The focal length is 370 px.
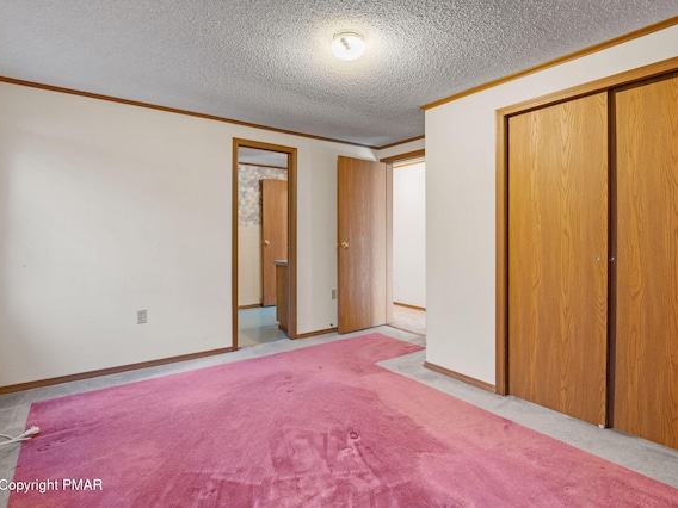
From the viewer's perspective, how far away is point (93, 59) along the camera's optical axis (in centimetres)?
240

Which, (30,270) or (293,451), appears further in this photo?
(30,270)

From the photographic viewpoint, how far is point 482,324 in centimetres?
288

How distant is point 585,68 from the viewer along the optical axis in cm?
234

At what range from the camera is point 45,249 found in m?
2.82

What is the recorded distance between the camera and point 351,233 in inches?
177

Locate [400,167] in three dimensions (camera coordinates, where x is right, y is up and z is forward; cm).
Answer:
(107, 152, 652)

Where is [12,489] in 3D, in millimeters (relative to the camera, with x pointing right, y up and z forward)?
(-1488, -1073, 1662)

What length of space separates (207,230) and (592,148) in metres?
3.13

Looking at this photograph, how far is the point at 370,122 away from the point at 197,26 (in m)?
2.10

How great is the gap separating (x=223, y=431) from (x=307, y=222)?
8.47 feet

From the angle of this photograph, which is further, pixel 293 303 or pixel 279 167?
pixel 279 167

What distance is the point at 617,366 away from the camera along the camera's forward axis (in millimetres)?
2235

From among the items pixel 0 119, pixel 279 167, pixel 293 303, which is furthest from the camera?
pixel 279 167

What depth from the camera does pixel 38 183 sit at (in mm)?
2788

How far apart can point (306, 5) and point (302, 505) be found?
7.64 ft

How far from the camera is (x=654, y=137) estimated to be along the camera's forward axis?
6.81 ft

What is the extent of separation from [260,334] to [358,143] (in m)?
2.67

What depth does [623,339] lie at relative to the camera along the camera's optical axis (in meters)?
2.21

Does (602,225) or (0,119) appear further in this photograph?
(0,119)

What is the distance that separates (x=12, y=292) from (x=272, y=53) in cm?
256

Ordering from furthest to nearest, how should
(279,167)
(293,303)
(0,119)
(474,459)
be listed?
(279,167) → (293,303) → (0,119) → (474,459)

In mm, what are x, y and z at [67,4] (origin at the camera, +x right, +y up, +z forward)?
(-1362, 1253, 1834)
